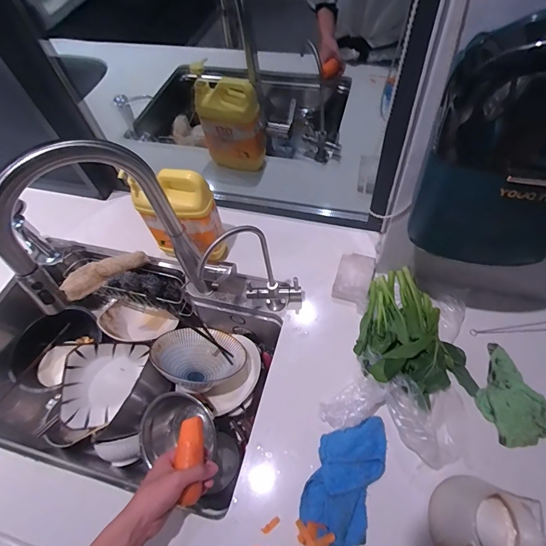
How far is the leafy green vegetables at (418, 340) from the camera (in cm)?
62.4
